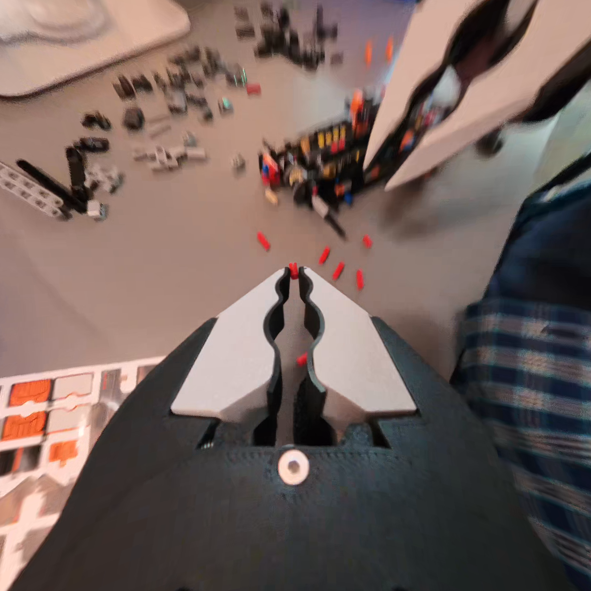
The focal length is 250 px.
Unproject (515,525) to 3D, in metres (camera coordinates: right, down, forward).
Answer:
(0.040, 0.042, 0.045)

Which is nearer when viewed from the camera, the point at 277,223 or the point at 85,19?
the point at 277,223

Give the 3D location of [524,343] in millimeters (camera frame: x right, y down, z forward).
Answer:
(146, 31, 158)

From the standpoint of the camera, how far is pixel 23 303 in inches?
6.87

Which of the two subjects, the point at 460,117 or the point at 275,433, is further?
the point at 275,433

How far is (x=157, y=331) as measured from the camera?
177 mm

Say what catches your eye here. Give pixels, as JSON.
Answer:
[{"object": "small red pin", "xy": [293, 268]}]

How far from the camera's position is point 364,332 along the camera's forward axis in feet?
0.289

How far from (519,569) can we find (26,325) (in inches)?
10.08

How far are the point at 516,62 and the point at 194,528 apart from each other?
0.601 ft

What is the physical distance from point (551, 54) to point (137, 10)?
0.424 m

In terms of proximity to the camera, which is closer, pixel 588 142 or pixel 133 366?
pixel 133 366

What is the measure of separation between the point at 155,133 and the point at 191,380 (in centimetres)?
26.7

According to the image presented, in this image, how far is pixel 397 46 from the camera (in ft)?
1.062

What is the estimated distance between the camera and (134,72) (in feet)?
0.864

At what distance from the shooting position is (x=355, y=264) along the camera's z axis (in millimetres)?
212

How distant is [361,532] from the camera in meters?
0.041

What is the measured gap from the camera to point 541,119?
13.8 centimetres
